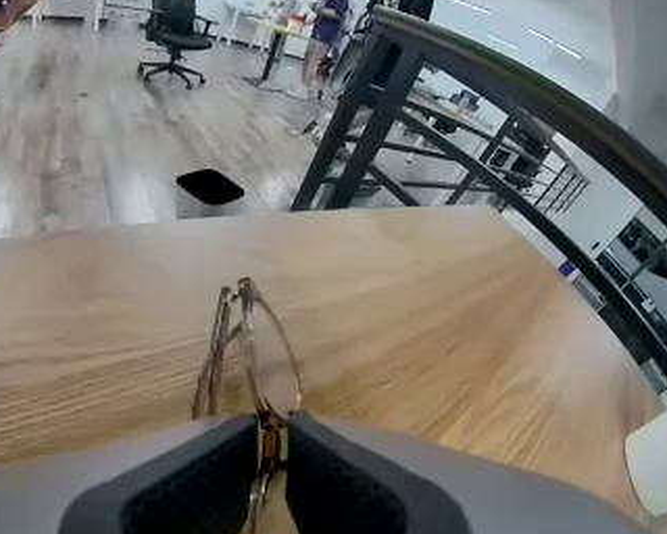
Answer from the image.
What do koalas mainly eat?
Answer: Eucalyptus leaves
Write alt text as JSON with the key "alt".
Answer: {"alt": "A gripper holding thin-framed glasses above a wooden table in a bright office-like room"}
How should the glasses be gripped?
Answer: Hold them gently by the frame and avoid squeezing or scratching the lenses.
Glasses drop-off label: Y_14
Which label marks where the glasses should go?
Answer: The glasses should go to the spot labelled Y_14.
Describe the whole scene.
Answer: A dark gripper holds a pair of glasses over a wooden tabletop. Behind it is a bright room with a wood-look floor, a black office chair, dark metal railings or frames, and a person standing in the background.
depth of the spot at pixel column 353, row 178 relative to the wooden table at pixel column 19, row 338, how much more
Answer: 88 centimetres.
